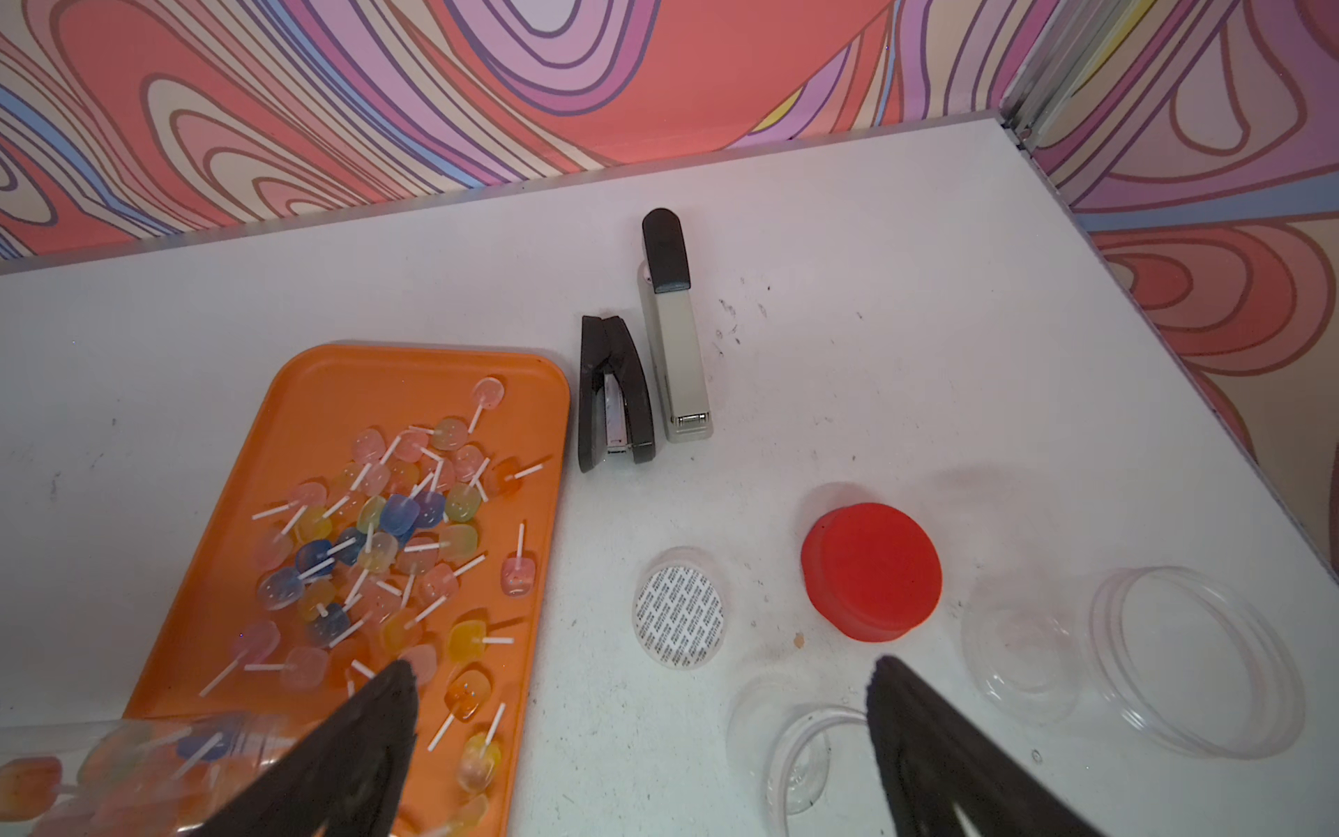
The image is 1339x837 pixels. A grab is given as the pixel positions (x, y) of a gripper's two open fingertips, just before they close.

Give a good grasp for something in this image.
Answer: [[823, 498], [904, 656]]

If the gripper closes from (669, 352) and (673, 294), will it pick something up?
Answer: No

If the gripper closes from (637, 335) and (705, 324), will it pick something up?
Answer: Yes

